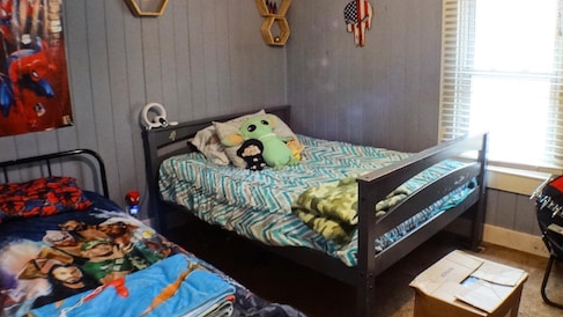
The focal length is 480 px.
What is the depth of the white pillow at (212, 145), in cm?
345.9
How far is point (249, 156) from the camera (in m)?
3.25
